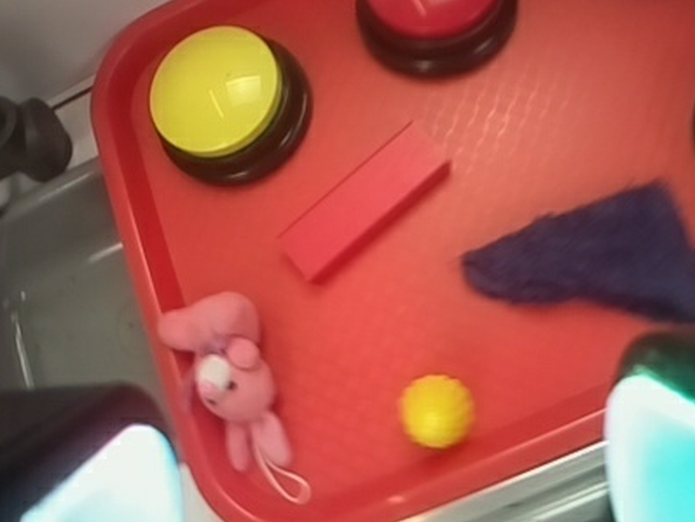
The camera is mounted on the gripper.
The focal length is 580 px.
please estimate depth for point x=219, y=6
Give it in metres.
About 0.33 m.
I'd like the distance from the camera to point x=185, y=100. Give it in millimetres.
It's 294 mm away.
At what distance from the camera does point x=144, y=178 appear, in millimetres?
The depth is 323 mm.
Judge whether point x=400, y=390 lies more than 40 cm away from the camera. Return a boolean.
false
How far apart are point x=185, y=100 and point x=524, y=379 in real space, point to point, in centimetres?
Best guess: 22 cm.
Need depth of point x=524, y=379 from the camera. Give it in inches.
Looks like 10 in.
